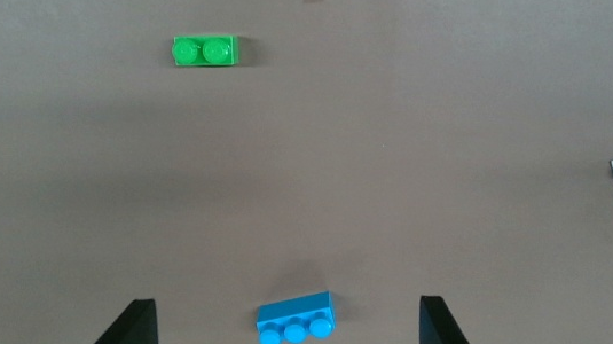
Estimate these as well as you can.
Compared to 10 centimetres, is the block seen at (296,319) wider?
nope

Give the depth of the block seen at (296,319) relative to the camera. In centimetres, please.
Roughly 54.8 centimetres from the viewpoint.

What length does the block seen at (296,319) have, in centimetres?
Maybe 9.8 centimetres.

